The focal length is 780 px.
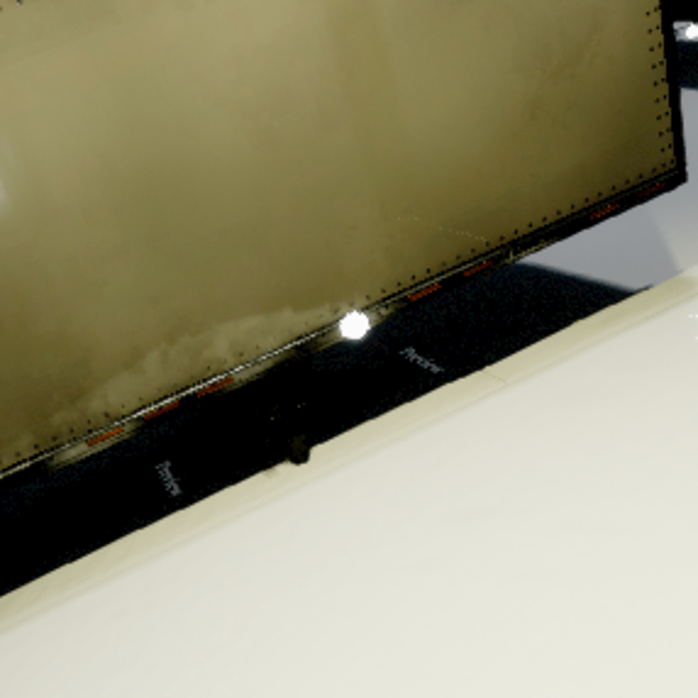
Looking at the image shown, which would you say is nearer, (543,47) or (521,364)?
(543,47)

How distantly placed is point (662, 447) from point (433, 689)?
2184 millimetres

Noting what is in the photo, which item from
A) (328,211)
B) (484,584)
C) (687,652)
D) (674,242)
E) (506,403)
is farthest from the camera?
(674,242)

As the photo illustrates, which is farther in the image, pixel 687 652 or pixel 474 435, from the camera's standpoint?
pixel 474 435

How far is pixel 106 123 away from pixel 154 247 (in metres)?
0.78

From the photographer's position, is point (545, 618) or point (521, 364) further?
point (521, 364)

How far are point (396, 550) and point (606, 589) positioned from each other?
44.9 inches

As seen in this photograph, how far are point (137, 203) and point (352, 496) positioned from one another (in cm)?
239

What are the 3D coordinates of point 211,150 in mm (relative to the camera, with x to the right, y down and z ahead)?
(-850, -1201, 4637)

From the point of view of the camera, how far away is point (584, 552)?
14.5 feet

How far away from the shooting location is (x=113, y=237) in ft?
14.8

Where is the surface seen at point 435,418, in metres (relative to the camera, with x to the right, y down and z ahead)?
(0.59, 0.51, 5.96)

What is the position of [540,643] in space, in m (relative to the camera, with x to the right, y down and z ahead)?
(0.88, 1.41, 3.95)

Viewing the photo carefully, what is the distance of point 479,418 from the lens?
5.84 m

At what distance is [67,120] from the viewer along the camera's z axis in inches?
166

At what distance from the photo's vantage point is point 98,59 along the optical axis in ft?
13.8

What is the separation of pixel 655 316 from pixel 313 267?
9.68 ft

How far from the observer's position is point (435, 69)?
17.0ft

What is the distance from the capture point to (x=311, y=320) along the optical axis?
208 inches

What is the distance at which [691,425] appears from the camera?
17.1 ft

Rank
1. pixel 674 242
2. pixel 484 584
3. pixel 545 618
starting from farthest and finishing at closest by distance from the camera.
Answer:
pixel 674 242
pixel 484 584
pixel 545 618

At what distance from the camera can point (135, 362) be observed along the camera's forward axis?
4786 millimetres

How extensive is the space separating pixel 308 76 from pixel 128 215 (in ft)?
4.57
